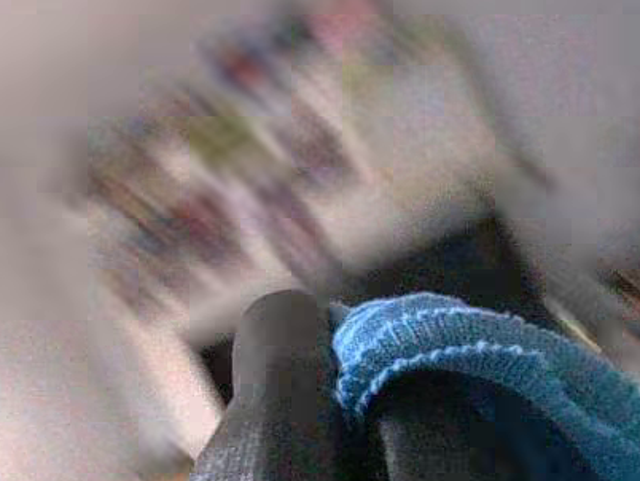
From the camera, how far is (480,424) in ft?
0.203

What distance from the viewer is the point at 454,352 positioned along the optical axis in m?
0.063

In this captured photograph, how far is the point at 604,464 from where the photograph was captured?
2.63 inches

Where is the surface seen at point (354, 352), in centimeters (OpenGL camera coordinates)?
(0.4, -1.2, -6.7)

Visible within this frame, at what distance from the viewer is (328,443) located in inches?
2.31

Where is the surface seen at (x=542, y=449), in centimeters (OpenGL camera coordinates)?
(2.4, -2.3, -6.9)

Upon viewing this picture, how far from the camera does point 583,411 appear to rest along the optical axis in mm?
67

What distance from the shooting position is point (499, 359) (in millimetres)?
64

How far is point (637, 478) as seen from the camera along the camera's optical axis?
0.215ft

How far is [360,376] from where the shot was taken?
0.212ft

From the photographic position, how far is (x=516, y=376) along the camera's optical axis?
64mm

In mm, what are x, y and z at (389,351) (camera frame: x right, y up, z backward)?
(7, -11, -65)
